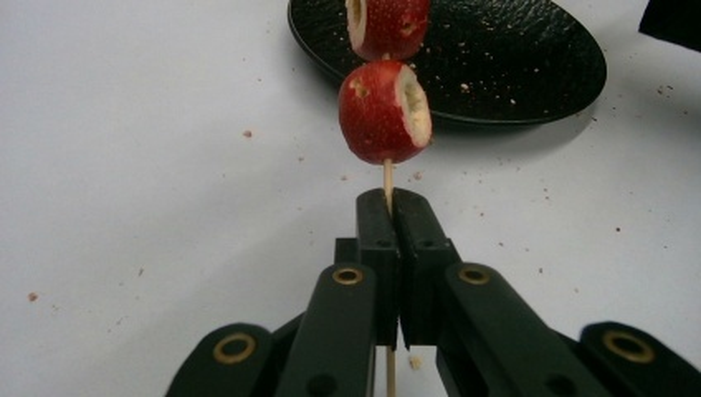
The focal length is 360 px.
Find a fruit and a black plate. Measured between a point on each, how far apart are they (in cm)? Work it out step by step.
Fruit: pixel (382, 103), depth: about 9.0 cm
Black plate: pixel (506, 63), depth: about 23.7 cm
Gap across the image: about 11.7 cm
Depth gap = 23.7 - 9.0 = 14.7 cm
Distance = sqrt(gap across the image^2 + depth gap^2) = sqrt(11.7^2 + 14.7^2) = 18.8 cm
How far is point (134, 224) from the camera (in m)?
0.147
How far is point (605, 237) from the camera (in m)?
0.168
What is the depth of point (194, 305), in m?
0.129
